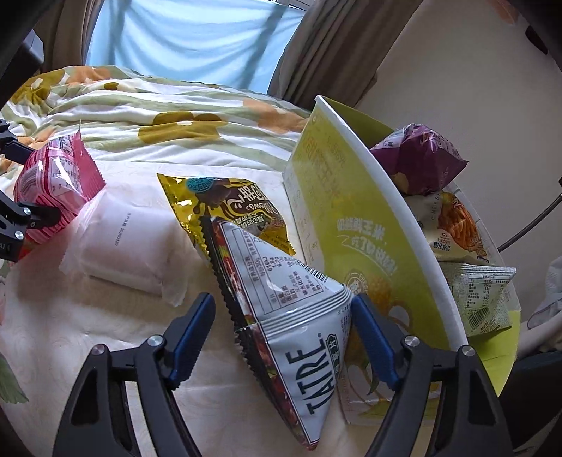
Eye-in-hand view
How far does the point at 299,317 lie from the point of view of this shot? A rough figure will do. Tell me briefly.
9 centimeters from the camera.
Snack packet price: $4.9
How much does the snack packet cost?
$4.9
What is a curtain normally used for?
Covering a window
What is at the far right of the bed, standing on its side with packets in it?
A yellow-green box
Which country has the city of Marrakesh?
Marrakesh is in Morocco.
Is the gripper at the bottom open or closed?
Open
